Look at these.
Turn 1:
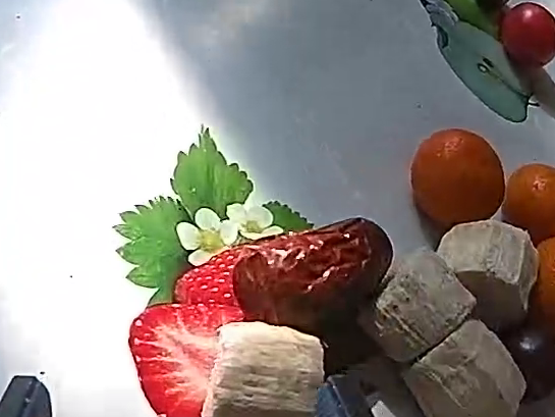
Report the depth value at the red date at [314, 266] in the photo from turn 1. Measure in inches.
5.6 inches
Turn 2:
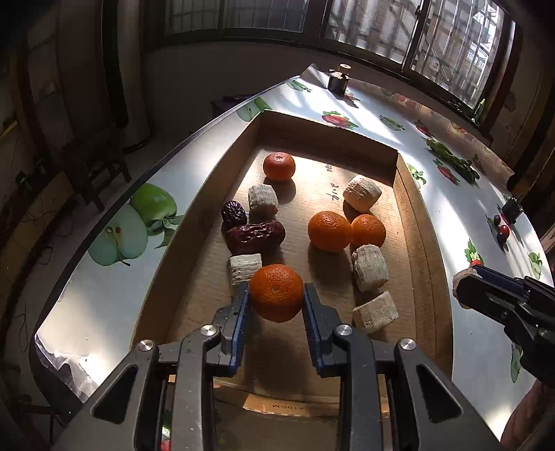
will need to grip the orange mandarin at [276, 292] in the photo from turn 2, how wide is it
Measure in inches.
1.1 inches
